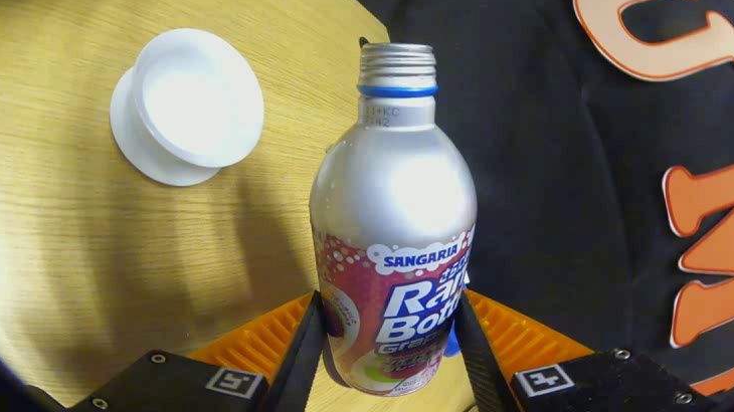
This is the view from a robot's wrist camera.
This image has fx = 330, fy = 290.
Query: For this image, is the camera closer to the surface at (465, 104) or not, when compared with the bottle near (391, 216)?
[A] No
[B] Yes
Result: [A] No
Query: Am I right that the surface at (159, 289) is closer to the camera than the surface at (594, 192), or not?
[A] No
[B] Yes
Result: [B] Yes
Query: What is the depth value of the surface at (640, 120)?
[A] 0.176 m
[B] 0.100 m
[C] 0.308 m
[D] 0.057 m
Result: [C] 0.308 m
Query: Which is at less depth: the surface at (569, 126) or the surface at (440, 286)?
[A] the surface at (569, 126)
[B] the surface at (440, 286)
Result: [B] the surface at (440, 286)
